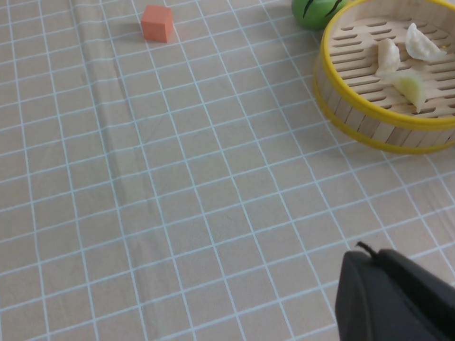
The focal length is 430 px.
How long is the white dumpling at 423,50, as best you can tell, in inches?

2.0 inches.

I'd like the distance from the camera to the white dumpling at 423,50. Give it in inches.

22.5 inches.

